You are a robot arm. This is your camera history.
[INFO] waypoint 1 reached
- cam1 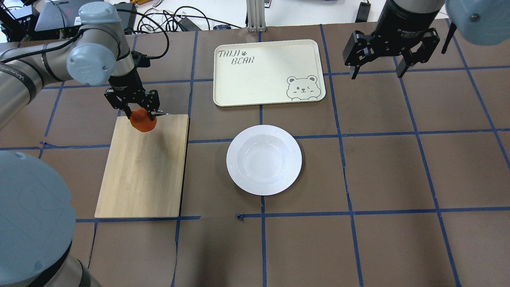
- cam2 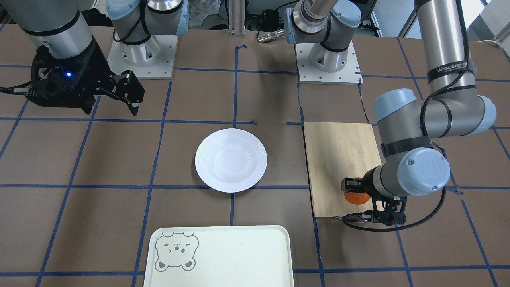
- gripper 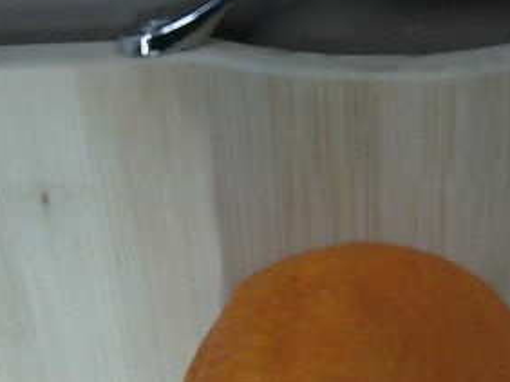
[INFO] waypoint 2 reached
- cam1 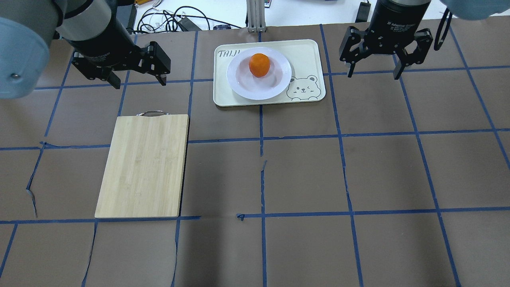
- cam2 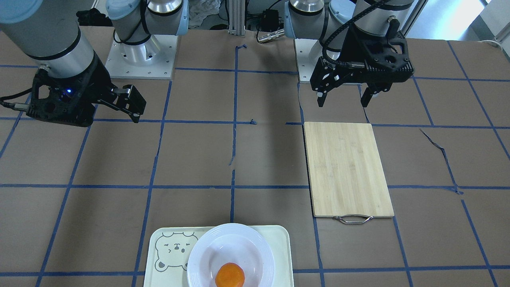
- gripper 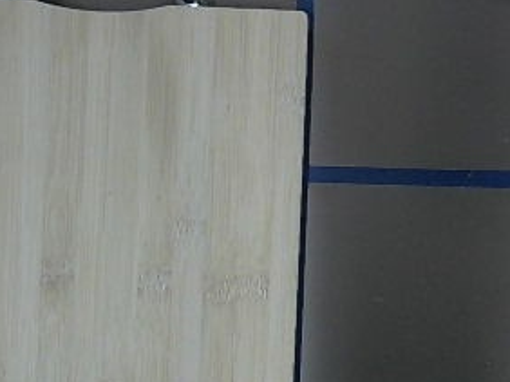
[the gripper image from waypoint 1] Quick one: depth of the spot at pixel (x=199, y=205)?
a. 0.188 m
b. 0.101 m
a. 0.188 m
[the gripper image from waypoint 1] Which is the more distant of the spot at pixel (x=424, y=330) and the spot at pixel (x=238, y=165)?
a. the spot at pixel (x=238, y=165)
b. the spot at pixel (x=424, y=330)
a. the spot at pixel (x=238, y=165)
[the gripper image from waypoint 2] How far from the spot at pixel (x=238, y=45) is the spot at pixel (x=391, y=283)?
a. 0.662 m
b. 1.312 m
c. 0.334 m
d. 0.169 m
d. 0.169 m
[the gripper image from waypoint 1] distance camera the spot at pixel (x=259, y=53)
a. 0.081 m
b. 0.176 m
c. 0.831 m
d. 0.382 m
b. 0.176 m
